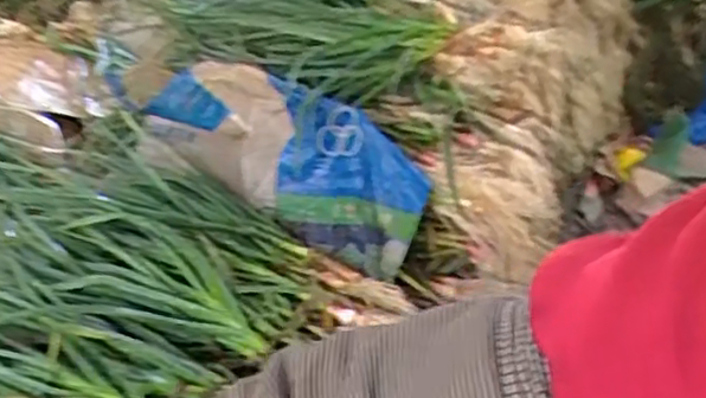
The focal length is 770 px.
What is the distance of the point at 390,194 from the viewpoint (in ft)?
3.18

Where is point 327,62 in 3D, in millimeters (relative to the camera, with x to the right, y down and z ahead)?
(-36, -183, 1062)

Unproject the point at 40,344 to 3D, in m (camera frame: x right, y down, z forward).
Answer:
(-0.314, 0.146, 0.742)

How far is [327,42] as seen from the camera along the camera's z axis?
3.564 feet

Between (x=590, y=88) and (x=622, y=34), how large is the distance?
237 millimetres

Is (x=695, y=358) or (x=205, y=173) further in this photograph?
(x=205, y=173)

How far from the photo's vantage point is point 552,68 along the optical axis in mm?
1257

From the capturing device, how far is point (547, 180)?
1.09 metres

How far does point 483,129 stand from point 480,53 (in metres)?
0.13

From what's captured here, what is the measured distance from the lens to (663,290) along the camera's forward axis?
0.740ft

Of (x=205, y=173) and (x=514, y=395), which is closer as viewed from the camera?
(x=514, y=395)

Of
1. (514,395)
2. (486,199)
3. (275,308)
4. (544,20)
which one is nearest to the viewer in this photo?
(514,395)

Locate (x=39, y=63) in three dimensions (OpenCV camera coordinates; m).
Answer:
(-0.607, -0.262, 1.471)

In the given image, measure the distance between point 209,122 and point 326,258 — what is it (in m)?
0.26

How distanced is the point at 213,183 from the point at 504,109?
476 millimetres

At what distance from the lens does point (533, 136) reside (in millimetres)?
1199

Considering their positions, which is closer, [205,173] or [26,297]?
[26,297]

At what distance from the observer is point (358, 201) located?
38.26 inches

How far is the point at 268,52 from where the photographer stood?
1.11 m

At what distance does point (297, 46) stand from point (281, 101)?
10.7cm

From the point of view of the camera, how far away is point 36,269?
792 millimetres

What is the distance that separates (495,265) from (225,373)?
0.46 metres

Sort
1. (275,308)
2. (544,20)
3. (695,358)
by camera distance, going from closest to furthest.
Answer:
(695,358) → (275,308) → (544,20)
